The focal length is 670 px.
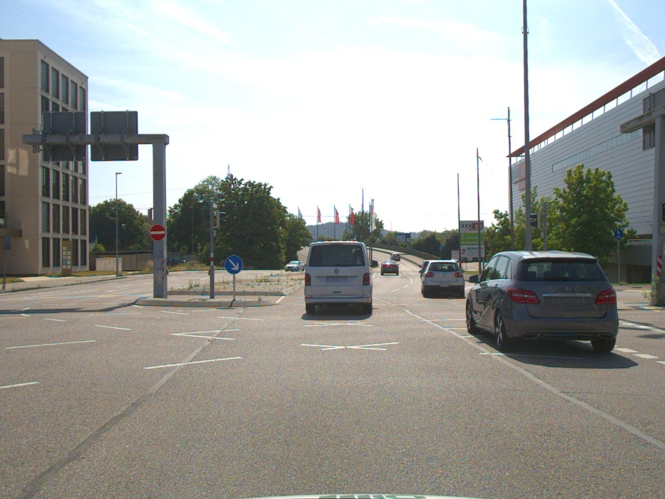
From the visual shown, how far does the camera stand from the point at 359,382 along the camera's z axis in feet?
26.3

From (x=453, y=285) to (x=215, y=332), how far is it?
1544 centimetres

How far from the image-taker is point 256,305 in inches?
862

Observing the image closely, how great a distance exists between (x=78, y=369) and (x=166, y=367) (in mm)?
1187

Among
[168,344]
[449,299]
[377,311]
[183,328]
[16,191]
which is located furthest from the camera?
[16,191]

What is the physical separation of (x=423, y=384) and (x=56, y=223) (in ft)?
241

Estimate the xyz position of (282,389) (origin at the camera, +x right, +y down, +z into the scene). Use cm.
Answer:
(-56, 149, 754)

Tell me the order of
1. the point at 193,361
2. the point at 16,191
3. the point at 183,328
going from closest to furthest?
1. the point at 193,361
2. the point at 183,328
3. the point at 16,191

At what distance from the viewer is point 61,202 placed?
2938 inches

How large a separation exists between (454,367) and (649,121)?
1697cm

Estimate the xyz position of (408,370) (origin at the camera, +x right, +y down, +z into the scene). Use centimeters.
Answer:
(97, 148, 861)

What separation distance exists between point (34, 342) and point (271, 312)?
7.94 metres

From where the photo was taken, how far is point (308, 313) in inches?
722

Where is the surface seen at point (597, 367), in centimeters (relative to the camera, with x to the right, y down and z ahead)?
(348, 148, 880)

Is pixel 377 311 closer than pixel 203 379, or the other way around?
pixel 203 379

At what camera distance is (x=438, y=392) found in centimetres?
728

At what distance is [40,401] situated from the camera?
6984 millimetres

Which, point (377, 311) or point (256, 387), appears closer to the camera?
point (256, 387)

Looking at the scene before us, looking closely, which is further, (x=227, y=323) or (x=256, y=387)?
(x=227, y=323)

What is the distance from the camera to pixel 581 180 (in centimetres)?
4707

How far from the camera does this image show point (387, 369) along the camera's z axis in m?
8.78

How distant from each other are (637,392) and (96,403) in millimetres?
5668

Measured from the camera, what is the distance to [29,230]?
68985mm
